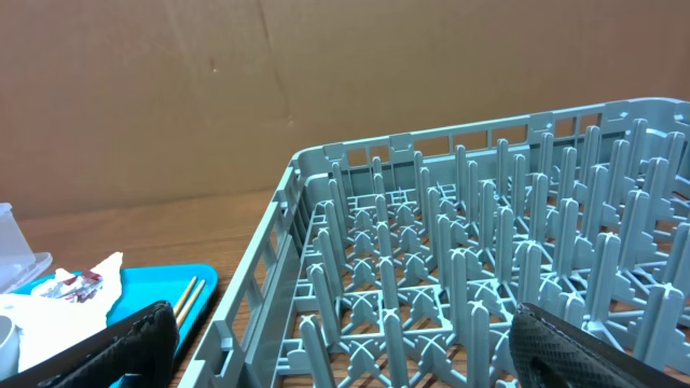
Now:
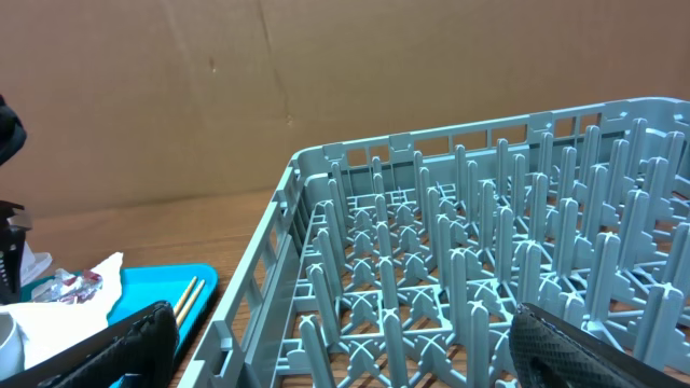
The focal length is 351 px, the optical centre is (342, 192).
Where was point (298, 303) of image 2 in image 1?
[298, 303]
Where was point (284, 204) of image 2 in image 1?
[284, 204]
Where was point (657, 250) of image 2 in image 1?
[657, 250]
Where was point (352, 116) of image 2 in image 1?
[352, 117]
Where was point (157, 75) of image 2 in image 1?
[158, 76]
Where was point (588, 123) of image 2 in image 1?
[588, 123]
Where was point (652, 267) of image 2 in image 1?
[653, 268]
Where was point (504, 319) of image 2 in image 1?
[504, 319]
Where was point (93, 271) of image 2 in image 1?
[93, 270]
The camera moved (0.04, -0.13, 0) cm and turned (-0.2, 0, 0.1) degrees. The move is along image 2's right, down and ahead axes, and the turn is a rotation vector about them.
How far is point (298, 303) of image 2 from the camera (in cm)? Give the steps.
Match in image 1: (298, 303)
Lens distortion: small
Without the rotation = (298, 303) rotated by (0.2, 0, -0.1) degrees = (298, 302)
Shift in y = 302 - 303 = -1 px, too small to triangulate
Depth by eye ≈ 34.9 cm
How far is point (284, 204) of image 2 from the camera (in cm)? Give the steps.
Match in image 1: (284, 204)
Lens distortion: small
Without the rotation = (284, 204) rotated by (0.2, 0, -0.1) degrees = (284, 203)
Shift in y = 203 - 204 = -1 px, too small to triangulate
Depth by eye ≈ 37.7 cm
